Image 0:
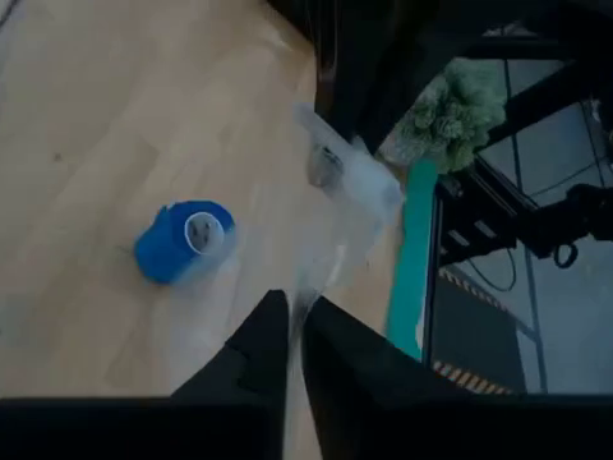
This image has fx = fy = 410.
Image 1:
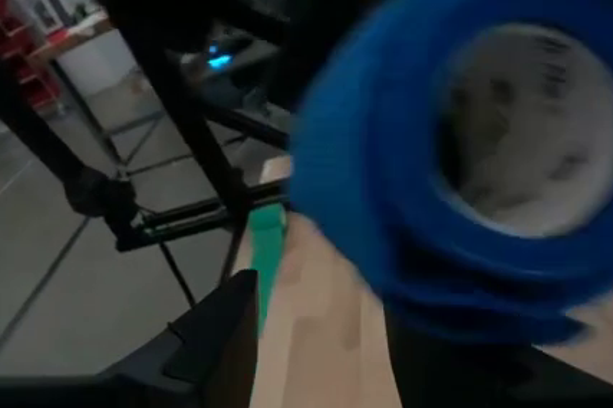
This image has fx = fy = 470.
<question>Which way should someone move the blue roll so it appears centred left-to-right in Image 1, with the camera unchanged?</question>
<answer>Left</answer>
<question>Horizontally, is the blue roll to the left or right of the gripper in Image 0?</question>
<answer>Left</answer>
